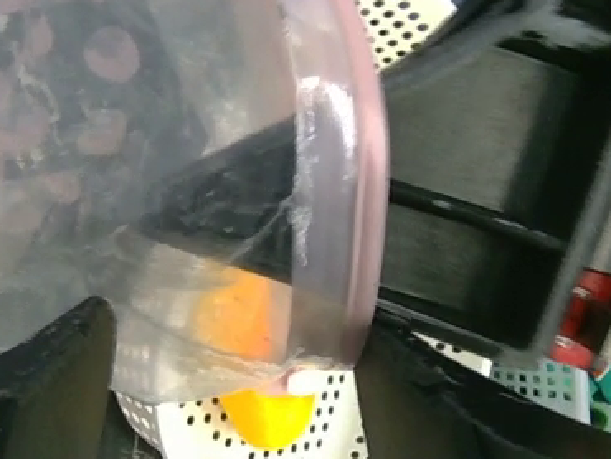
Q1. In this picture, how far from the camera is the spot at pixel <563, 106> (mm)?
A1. around 126 millimetres

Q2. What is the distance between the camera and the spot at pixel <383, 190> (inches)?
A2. around 4.6 inches

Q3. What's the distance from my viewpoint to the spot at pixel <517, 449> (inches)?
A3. around 2.8 inches

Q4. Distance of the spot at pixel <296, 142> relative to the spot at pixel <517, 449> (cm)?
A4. around 6.3 centimetres

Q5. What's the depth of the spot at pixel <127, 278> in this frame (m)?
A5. around 0.143 metres

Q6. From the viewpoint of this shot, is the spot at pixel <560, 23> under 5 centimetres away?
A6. no

